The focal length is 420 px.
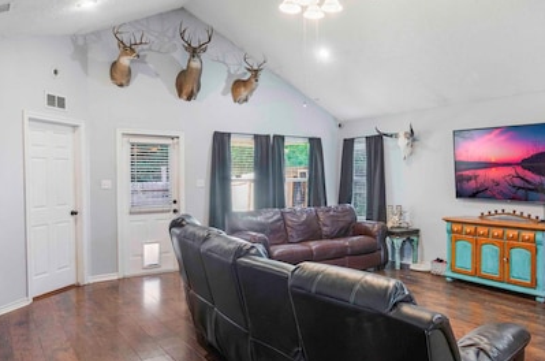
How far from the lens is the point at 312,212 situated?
20.2 ft

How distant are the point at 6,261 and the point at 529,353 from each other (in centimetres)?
492

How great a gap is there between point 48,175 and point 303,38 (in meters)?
3.52

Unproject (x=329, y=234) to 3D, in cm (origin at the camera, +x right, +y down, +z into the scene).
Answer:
(86, 78, 609)

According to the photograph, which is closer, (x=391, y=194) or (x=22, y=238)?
(x=22, y=238)

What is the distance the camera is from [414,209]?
619cm

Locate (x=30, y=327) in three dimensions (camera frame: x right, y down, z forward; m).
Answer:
(-2.12, 1.32, 4.18)

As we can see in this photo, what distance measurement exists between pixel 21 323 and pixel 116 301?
862mm

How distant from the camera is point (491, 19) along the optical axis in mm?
3882

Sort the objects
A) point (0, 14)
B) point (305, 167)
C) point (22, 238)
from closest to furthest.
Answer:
point (0, 14) < point (22, 238) < point (305, 167)

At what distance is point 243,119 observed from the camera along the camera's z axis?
6.90 meters

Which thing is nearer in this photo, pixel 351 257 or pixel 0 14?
pixel 0 14

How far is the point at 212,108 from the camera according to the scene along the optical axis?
666cm

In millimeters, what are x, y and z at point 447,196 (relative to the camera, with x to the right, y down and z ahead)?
(2486, 223, 5682)

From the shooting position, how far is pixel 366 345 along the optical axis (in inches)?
64.3

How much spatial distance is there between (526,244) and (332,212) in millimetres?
2730

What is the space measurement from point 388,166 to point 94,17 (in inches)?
175

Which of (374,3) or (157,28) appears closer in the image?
(374,3)

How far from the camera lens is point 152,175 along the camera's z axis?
6343 millimetres

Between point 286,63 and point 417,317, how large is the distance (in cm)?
564

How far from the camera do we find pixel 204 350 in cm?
341

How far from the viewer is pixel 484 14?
386 cm

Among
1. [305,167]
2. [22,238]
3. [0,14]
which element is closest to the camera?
[0,14]
